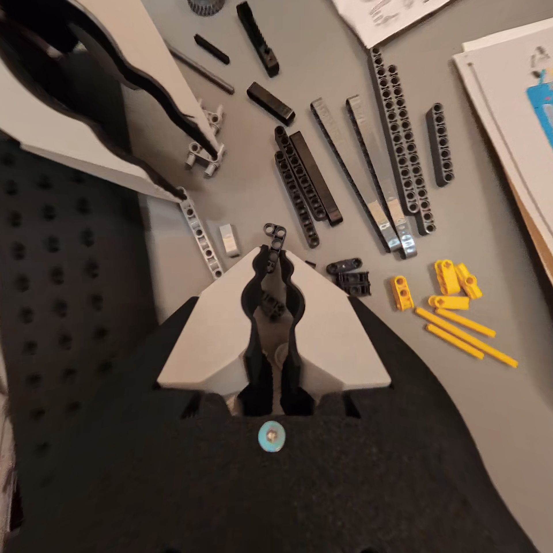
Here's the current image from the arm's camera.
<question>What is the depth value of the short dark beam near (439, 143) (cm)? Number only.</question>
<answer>16.0</answer>
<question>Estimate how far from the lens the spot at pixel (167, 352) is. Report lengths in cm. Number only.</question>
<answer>7.2</answer>
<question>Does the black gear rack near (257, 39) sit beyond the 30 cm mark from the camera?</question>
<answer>No.</answer>
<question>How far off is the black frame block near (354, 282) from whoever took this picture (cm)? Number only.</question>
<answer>15.5</answer>
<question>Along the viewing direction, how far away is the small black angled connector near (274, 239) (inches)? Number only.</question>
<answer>6.3</answer>
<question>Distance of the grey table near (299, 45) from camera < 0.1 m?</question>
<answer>No.</answer>
